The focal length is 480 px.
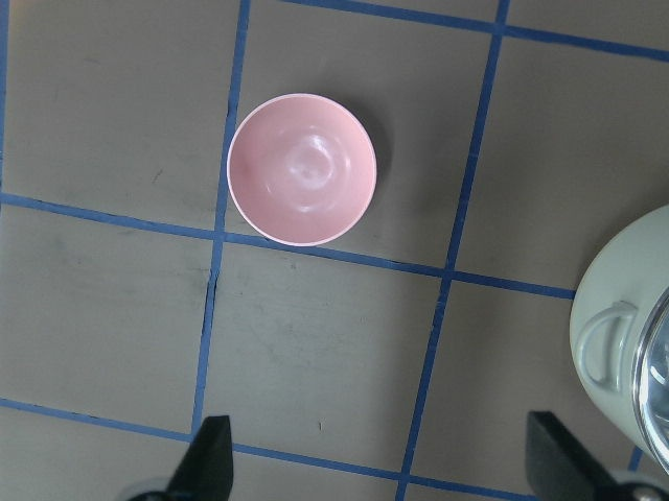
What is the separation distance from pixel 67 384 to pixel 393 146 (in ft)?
1.458

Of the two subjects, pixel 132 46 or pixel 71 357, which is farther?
pixel 71 357

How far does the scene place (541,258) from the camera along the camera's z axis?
19.02 inches

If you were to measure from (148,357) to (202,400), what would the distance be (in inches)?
2.96

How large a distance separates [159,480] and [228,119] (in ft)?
1.367

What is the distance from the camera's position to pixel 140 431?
1.798 feet

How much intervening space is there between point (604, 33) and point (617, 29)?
0.011 metres

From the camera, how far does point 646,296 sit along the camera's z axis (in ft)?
1.202

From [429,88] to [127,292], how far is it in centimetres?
37.6

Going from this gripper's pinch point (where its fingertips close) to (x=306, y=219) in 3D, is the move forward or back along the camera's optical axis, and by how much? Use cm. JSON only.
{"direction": "forward", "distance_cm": 30.8}

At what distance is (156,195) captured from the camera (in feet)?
1.625

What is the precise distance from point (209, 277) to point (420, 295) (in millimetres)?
221

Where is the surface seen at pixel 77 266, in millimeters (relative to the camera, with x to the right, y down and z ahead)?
(-279, 18, 515)

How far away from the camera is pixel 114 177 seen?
0.495 m

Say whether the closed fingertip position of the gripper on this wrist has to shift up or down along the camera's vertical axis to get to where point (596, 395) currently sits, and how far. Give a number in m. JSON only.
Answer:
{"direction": "down", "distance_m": 0.071}

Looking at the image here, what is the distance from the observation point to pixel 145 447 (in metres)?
0.551

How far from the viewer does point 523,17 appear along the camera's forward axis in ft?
1.457

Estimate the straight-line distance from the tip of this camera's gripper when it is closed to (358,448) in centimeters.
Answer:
40.8

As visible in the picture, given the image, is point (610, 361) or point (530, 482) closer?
point (530, 482)

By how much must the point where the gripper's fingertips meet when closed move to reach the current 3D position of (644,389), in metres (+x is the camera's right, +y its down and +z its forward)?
(0.222, 0.049, 0.208)

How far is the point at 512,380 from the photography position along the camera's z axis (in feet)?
1.670

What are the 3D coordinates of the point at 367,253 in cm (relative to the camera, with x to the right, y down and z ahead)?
(2.9, 0.4, 49.3)

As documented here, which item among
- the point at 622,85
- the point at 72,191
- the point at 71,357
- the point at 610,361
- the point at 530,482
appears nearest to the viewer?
the point at 530,482

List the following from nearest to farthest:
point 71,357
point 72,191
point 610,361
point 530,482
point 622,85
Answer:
point 530,482 < point 610,361 < point 622,85 < point 72,191 < point 71,357

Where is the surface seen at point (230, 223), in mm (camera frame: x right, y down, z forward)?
(-111, -26, 496)

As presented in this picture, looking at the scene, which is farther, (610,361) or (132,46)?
(132,46)

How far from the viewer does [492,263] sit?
1.598 feet
